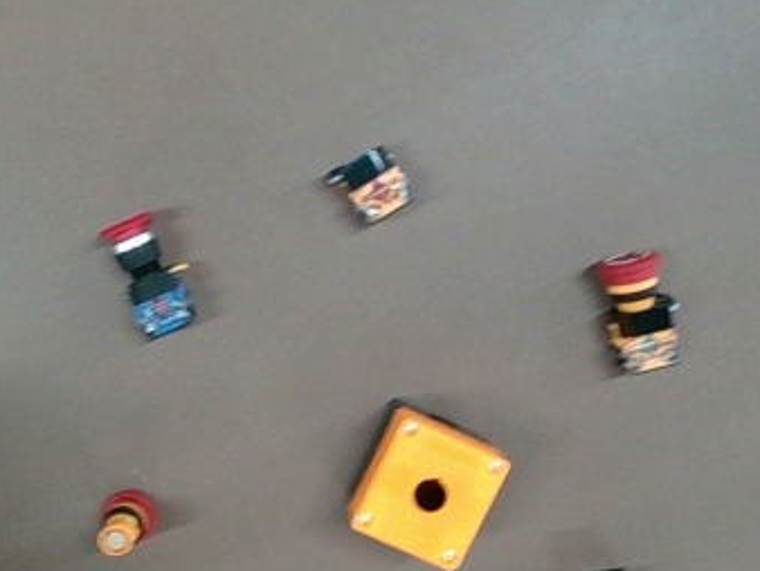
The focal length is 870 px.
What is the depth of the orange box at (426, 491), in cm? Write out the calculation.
Physical size ≈ 8.2 cm
Edge pixels: (402, 549), (454, 427)
Size in the image = sqrt((454 - 402)^2 + (549 - 427)^2) = 133 px
Depth = focal length * physical size / size in the image = 870 * 8.2 / 133 = 53.6 cm
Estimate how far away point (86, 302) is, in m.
0.586
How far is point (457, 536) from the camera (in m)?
0.536
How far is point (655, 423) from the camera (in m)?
0.586
